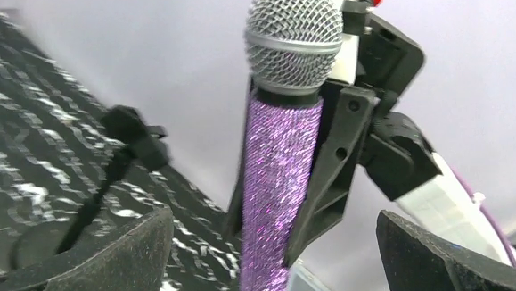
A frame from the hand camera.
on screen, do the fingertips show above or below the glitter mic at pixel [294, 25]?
The fingertips appear below the glitter mic at pixel [294, 25] in the picture.

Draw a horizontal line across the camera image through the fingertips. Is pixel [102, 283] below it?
Yes.

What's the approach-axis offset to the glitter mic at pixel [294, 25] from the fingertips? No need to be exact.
Close to 7 cm.

